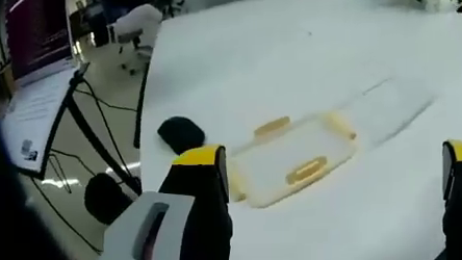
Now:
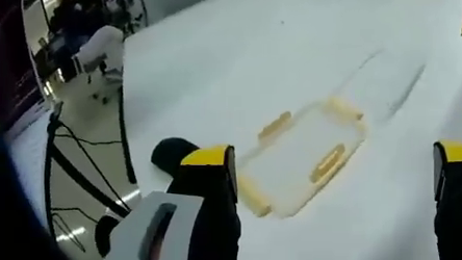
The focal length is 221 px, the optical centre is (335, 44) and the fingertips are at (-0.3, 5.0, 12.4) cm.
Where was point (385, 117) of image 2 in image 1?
[379, 140]
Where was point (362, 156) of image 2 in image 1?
[344, 172]
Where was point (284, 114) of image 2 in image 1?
[283, 118]
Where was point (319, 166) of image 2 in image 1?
[297, 171]
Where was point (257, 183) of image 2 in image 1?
[240, 172]
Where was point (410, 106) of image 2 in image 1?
[406, 136]
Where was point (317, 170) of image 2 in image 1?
[295, 173]
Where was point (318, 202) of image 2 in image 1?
[293, 201]
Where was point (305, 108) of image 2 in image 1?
[306, 117]
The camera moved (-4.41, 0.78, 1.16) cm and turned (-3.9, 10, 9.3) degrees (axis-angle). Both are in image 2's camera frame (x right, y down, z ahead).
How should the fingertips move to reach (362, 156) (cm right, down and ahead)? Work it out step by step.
Same point in image 1: (344, 172)
Lens distortion: large, but it mostly cancels out here
Without the rotation = (344, 172) rotated by (3.9, -10, -9.3) degrees = (325, 153)
Disparity in x = 325 − 362 = -37 px
Pixels from centre = 325 − 335 = -10 px
Depth = (focal length × move right − pixels from centre × move ahead) / disparity = (221 × (-4.41) − (-10) × 1.16) / (-37) = (-974.61 − (-11.6)) / (-37) = -963.01 / (-37) = 26.0 cm
Right of the camera ≈ 3.5 cm
Down from the camera ≈ 14.6 cm
Offset = (right, down, depth) − fingertips = (3.5, 14.6, 26.0) − (-0.3, 5.0, 12.4) = (3.8, 9.6, 13.6) cm
Would closing now pinch that exact spot? no
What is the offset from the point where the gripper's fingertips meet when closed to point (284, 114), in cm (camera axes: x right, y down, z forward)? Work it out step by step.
Same point in image 1: (283, 118)
Lens distortion: small
Without the rotation = (283, 118) rotated by (3.9, -10, -9.3) degrees = (254, 116)
Disparity in x = 254 − 284 = -30 px
Pixels from centre = 254 − 335 = -81 px
Depth = (focal length × move right − pixels from centre × move ahead) / disparity = (221 × (-4.41) − (-81) × 1.16) / (-30) = (-974.61 − (-93.96)) / (-30) = -880.65 / (-30) = 29.4 cm
Right of the camera ≈ -7.2 cm
Down from the camera ≈ 9.9 cm
Offset = (right, down, depth) − fingertips = (-7.2, 9.9, 29.4) − (-0.3, 5.0, 12.4) = (-6.9, 4.9, 17.0) cm
Would closing now pinch that exact spot? no
